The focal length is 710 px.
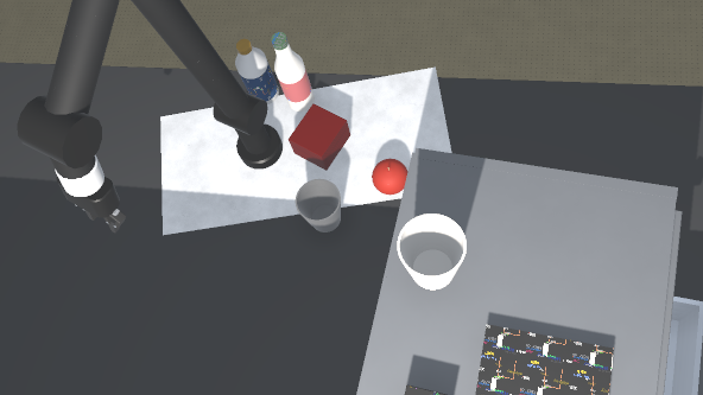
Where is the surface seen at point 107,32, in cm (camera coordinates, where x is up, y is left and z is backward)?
(21.0, 31.1, -89.0)

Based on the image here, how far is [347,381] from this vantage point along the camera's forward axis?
1.33m

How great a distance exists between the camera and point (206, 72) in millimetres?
1166

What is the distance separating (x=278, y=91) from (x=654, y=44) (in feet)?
4.28

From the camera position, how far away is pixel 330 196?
56.02 inches

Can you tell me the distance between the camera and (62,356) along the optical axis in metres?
1.41

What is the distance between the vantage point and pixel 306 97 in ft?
4.99

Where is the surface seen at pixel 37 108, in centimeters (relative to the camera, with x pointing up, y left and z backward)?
(11.4, 40.3, -88.6)

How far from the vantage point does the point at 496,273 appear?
87.9cm

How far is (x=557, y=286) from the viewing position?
86.5 cm

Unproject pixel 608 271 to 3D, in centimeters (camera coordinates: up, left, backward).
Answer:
(-8.7, -30.1, -86.5)

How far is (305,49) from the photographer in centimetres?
241.9

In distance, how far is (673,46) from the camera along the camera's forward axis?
7.398 feet

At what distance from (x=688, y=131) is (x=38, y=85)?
56.39 inches
